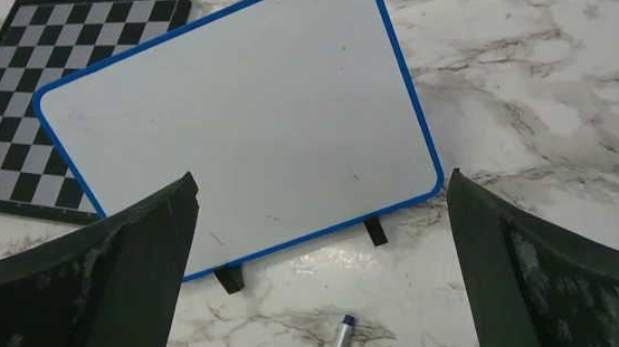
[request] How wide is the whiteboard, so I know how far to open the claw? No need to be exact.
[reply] 21 cm.
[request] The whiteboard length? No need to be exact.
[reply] 30 cm.
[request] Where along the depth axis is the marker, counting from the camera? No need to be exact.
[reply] 38 cm.
